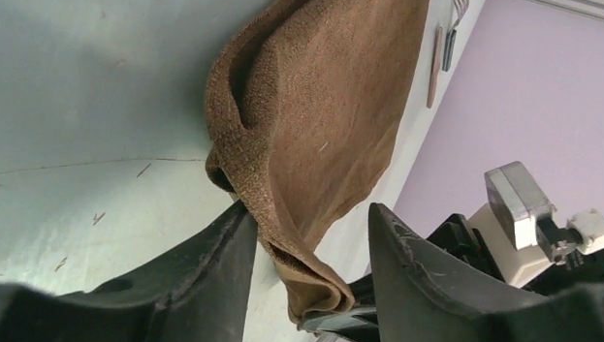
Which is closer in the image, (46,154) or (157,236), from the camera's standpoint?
(46,154)

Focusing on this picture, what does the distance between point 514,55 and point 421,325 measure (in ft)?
2.773

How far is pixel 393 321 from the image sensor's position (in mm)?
96

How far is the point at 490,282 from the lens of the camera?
78mm

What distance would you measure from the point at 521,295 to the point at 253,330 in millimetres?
281

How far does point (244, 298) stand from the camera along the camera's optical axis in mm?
119

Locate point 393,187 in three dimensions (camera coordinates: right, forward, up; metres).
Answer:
(0.155, 0.702, -0.028)

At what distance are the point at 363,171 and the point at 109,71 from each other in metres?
0.277

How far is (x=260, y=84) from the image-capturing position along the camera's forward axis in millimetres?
143

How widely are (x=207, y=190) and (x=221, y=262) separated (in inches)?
3.39

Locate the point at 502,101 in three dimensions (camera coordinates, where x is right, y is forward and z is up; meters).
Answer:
(0.390, 0.788, 0.135)

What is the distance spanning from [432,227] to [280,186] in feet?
2.266

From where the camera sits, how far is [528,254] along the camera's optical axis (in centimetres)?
25.1

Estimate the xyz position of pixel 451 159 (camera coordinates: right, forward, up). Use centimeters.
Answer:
(30.1, 82.6, 2.3)

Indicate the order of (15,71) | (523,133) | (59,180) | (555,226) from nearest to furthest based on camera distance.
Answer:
(15,71), (59,180), (555,226), (523,133)

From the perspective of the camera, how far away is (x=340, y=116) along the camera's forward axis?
25.1 centimetres

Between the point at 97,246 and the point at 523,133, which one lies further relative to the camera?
the point at 523,133

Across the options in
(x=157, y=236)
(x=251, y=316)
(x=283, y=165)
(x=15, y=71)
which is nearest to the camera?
(x=15, y=71)

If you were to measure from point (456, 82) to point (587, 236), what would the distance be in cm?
65.1

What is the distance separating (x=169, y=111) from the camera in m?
0.132

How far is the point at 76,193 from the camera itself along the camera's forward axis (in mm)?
114

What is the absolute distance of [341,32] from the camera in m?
0.192

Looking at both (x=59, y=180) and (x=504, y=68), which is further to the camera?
(x=504, y=68)
